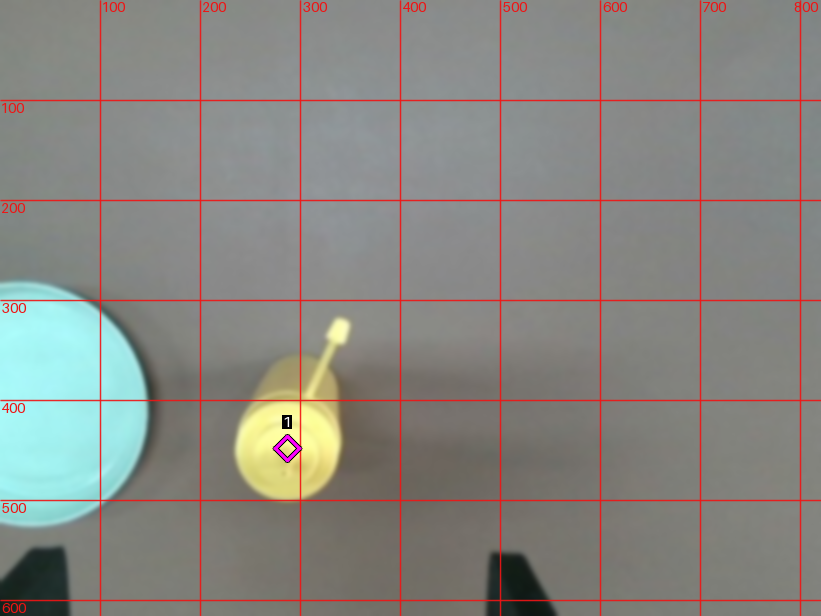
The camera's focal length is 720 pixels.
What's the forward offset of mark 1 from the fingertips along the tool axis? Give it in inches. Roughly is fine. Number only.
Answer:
10
